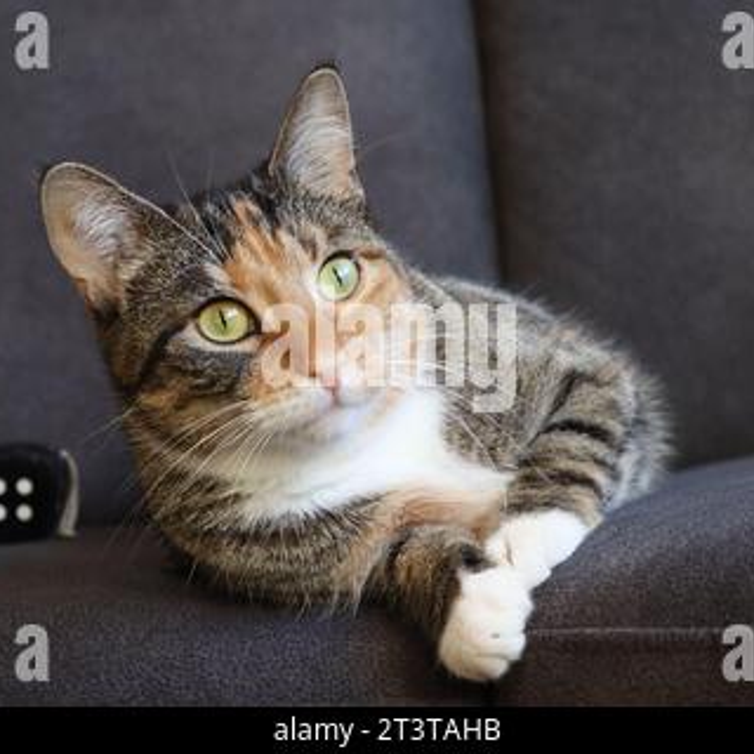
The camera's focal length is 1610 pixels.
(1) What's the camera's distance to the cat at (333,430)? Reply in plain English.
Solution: The estimated depth of the cat at (333,430) from the camera is 509 mm.
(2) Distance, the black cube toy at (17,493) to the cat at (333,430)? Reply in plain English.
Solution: A straight line from the black cube toy at (17,493) to the cat at (333,430) would be 183 mm long.
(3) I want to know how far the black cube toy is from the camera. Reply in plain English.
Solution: The camera sees the black cube toy at a depth of 635 mm.
